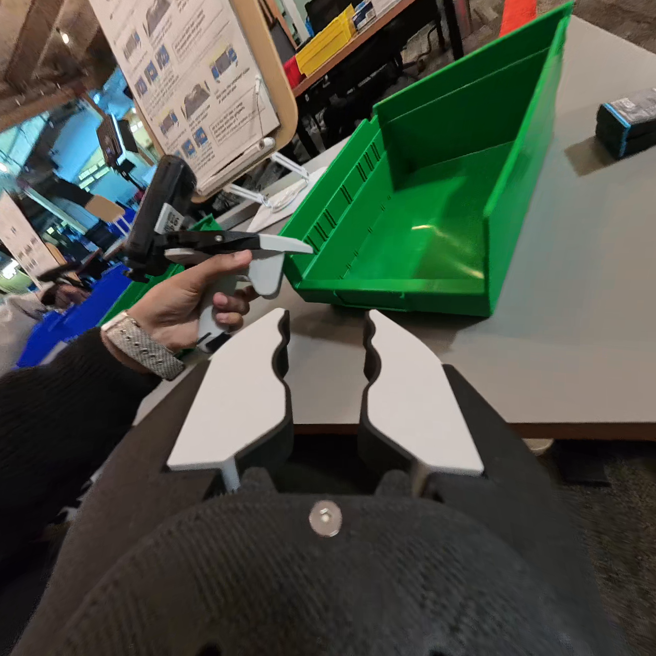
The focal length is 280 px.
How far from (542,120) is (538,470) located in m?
0.29

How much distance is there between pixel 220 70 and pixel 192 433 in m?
0.62

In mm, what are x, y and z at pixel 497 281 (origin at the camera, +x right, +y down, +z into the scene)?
(126, -35, 205)

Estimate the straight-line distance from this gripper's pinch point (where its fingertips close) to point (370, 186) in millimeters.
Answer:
307

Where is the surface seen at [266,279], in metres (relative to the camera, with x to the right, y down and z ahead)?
(-0.062, -0.048, 0.277)

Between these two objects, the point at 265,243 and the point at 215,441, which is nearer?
the point at 215,441

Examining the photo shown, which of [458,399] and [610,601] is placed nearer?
[458,399]

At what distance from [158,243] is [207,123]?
15.60 inches

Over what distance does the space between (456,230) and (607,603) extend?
2.532 feet

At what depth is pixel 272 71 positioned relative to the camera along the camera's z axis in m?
0.44

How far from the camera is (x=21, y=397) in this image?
24.3cm

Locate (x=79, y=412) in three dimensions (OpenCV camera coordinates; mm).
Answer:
(-237, 81, 262)

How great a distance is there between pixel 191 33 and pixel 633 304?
69.6 centimetres

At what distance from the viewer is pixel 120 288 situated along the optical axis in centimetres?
98.6

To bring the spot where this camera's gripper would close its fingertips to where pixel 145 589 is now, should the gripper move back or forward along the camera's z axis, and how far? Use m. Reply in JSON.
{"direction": "back", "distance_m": 0.104}

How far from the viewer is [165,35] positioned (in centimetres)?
47.7

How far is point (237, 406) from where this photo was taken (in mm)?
77

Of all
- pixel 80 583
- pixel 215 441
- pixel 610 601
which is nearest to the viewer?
pixel 80 583

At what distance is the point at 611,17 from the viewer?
1662 millimetres

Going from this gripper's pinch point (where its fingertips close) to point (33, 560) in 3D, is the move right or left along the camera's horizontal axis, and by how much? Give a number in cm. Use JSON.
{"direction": "left", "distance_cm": 28.7}

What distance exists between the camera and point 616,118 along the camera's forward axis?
23.8cm

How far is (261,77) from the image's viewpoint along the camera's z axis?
44.5 cm

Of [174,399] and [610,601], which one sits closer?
[174,399]

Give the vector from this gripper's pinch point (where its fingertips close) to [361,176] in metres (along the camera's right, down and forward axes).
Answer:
(0.046, -0.196, 0.225)

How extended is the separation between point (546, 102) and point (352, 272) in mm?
228

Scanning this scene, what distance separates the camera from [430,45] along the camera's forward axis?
3.41m

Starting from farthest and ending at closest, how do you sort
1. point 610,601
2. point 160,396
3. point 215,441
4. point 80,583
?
point 610,601, point 160,396, point 215,441, point 80,583
